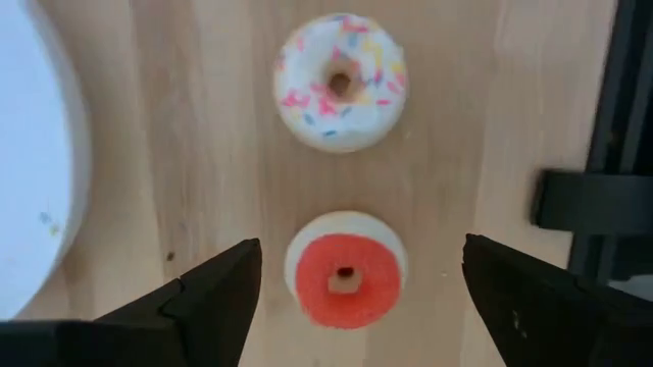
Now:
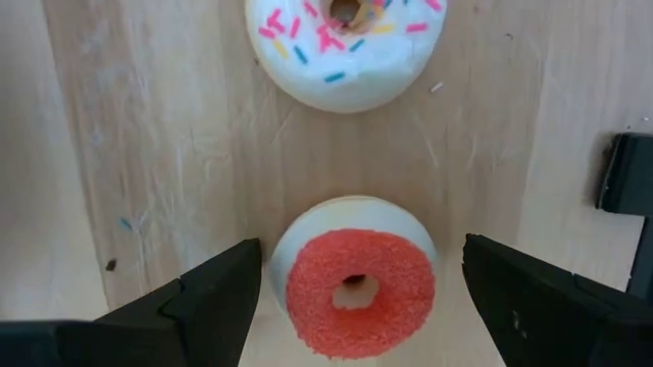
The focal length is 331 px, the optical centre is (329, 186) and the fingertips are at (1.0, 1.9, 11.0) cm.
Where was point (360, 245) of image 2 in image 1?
[345, 243]
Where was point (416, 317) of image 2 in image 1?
[389, 299]
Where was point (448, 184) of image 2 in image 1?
[416, 201]
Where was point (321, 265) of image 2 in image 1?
[320, 260]
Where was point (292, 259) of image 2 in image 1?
[299, 255]
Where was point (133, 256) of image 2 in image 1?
[186, 250]
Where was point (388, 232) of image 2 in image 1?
[364, 235]
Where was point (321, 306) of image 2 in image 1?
[320, 290]
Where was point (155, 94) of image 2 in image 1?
[208, 135]
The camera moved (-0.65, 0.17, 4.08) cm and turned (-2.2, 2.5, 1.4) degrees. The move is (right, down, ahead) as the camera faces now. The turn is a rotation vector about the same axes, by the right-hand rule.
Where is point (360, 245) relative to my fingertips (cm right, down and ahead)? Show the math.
Same point in image 1: (345, 243)
Lens distortion: small
With the camera's turn undone = (345, 243) rotated by (2.2, -2.5, -1.4) degrees = (332, 230)
Parallax in x = 332 - 360 = -28 px
Pixels from centre = 332 - 329 = 3 px
Depth = (focal length · move right - pixels from centre · move ahead) / parallax = (331 · (-0.65) - 3 · 4.08) / (-28) = (-215.15 - 12.24) / (-28) = -227.39 / (-28) = 8.1 cm
Right of the camera = (x - centre x) · depth / focal length = (360 - 329) · 8.1 / 331 = 0.8 cm
Down from the camera = (y - centre y) · depth / focal length = (245 - 186) · 8.1 / 331 = 1.4 cm
From the fingertips = (right, down, depth) - fingertips = (0.8, 1.4, 8.1) - (1.0, 1.9, 11.0) = (-0.2, -0.5, -2.9) cm
Would closing now pinch that exact spot? maybe
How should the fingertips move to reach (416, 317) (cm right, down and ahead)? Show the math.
Same point in image 1: (389, 299)
Lens distortion: small
With the camera's turn undone = (389, 299) rotated by (2.2, -2.5, -1.4) degrees = (376, 283)
Parallax in x = 376 - 416 = -40 px
Pixels from centre = 376 - 329 = 47 px
Depth = (focal length · move right - pixels from centre · move ahead) / parallax = (331 · (-0.65) - 47 · 4.08) / (-40) = (-215.15 - 191.76) / (-40) = -406.91 / (-40) = 10.2 cm
Right of the camera = (x - centre x) · depth / focal length = (416 - 329) · 10.2 / 331 = 2.7 cm
Down from the camera = (y - centre y) · depth / focal length = (317 - 186) · 10.2 / 331 = 4.0 cm
From the fingertips = (right, down, depth) - fingertips = (2.7, 4.0, 10.2) - (1.0, 1.9, 11.0) = (1.7, 2.1, -0.8) cm
Would closing now pinch that exact spot? maybe
